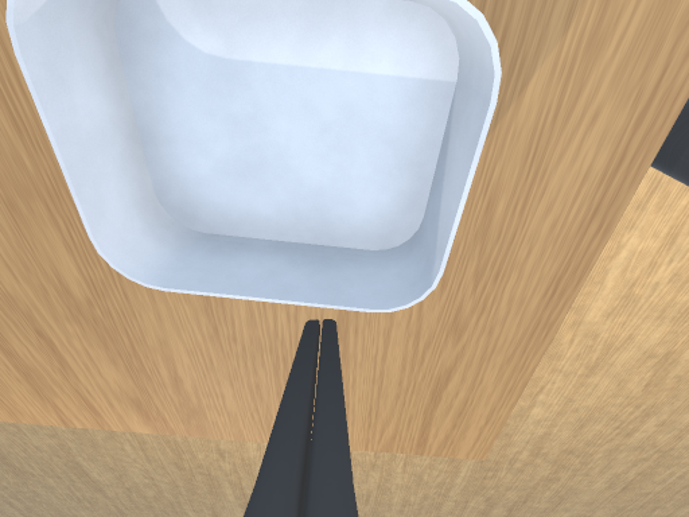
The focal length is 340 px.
1. Where along the depth axis is pixel 39,162, counting from the camera, in meters? Round it.
Approximately 0.26 m
2. Where along the depth axis is the bin near 265,139, counting from the camera, in meters? Round it.
Approximately 0.24 m
3. Where along the depth axis is pixel 23,128, counting from the camera, in meters? Round it.
Approximately 0.25 m
4. Where along the depth axis is pixel 607,282, counting from the camera, in meters? Round it.
Approximately 1.29 m
5. Where along the depth axis is pixel 260,138, counting from the camera, in meters? Round it.
Approximately 0.24 m
6. Where along the depth axis is pixel 431,249, counting from the camera, in meters? Round it.
Approximately 0.23 m
7. How much distance separates the camera from pixel 152,147, in meters? Round it.
Approximately 0.25 m
